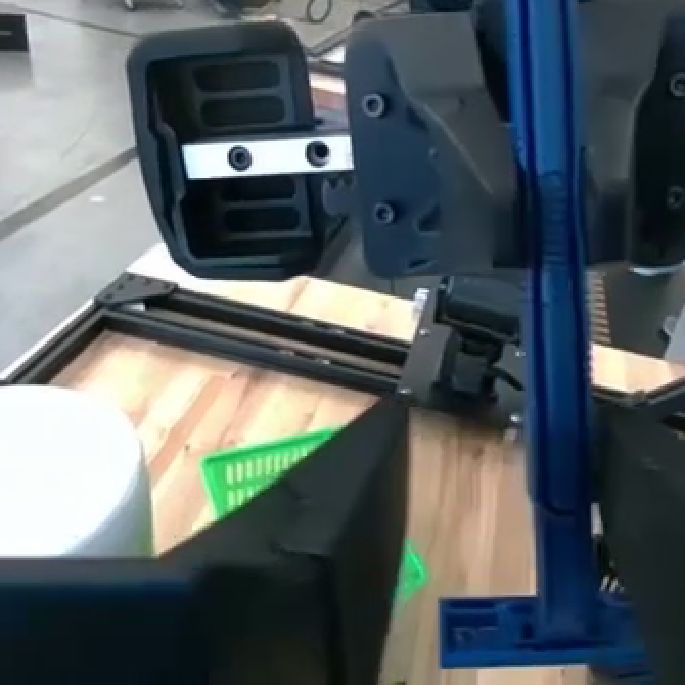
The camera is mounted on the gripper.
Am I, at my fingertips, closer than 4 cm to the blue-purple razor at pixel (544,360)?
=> yes
